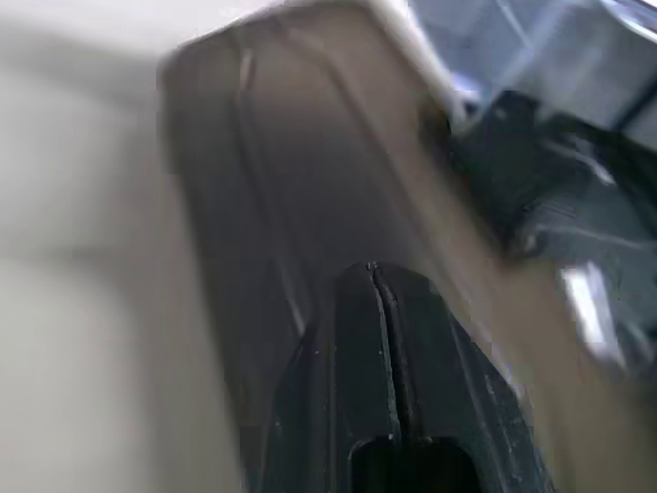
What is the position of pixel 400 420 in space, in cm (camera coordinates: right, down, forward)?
(0.8, 2.0, 6.0)

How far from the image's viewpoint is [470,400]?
0.202 feet

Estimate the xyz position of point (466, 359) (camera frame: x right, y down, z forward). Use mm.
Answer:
(18, 15, 67)

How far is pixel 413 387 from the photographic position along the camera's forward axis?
6.2 centimetres

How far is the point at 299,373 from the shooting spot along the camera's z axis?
0.218 ft

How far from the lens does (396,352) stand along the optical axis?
0.07 metres

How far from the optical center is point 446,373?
0.211 ft

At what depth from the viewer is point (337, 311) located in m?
0.07

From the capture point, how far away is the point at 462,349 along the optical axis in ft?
0.22

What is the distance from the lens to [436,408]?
6.0 cm

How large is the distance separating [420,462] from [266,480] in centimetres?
1.7

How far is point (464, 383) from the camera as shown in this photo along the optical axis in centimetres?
6.4

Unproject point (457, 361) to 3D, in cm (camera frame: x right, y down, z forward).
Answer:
(1.6, 1.5, 6.6)
